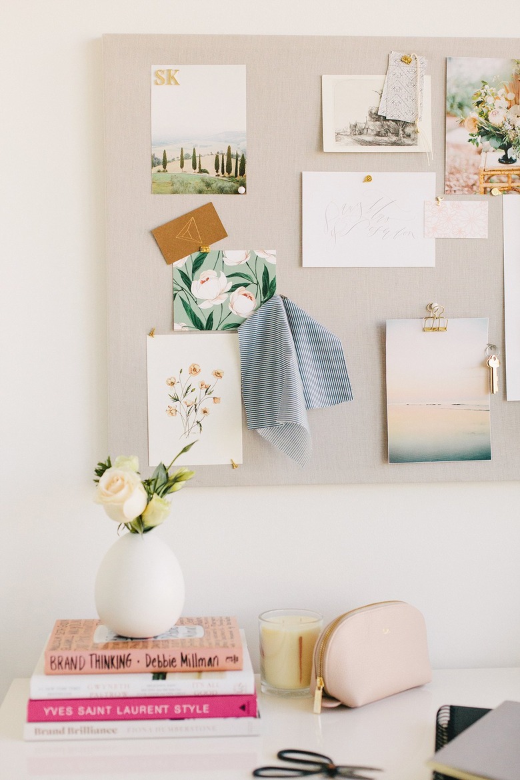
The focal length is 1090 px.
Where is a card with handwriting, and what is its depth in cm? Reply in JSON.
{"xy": [365, 219], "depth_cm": 146.1}
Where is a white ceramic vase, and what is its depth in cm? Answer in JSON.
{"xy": [139, 587], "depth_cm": 128.3}
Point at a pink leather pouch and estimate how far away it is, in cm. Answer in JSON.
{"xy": [371, 655], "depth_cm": 133.6}
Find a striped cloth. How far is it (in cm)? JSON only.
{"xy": [289, 375], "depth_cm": 140.2}
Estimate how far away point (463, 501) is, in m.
1.496
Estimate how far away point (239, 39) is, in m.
1.438
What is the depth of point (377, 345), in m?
1.471
